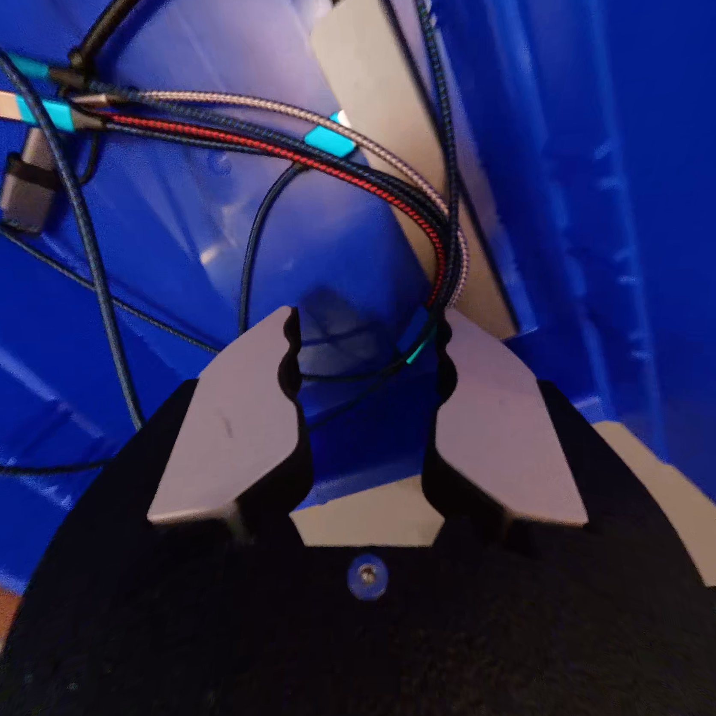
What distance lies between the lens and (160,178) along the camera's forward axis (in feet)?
0.470

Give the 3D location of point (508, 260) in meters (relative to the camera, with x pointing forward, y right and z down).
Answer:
(0.148, 0.067, -0.044)

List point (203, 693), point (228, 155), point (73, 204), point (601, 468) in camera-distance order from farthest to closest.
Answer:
point (228, 155)
point (73, 204)
point (601, 468)
point (203, 693)

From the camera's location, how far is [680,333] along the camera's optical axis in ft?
0.231

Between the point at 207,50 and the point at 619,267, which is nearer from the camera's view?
the point at 619,267

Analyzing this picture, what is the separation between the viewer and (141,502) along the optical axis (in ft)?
0.215

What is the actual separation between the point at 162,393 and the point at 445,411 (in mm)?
165

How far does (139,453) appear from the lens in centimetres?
7.4

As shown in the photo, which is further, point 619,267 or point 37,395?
point 37,395

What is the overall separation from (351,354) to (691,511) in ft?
0.873

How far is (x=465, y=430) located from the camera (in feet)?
0.251

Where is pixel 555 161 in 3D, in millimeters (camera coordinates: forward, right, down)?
(81, 49, -49)

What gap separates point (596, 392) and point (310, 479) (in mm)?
109

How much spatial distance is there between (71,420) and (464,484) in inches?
6.43

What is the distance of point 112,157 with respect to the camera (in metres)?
0.140

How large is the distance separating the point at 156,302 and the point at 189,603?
16.1cm

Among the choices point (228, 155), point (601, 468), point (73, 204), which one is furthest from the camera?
point (228, 155)

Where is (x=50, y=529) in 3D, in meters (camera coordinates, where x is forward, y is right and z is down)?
(0.138, -0.114, 0.064)

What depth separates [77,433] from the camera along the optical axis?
152 millimetres

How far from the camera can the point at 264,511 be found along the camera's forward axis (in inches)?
2.69

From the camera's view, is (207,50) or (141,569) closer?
(141,569)

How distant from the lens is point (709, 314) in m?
0.061

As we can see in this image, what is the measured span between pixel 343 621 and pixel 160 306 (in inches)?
6.84
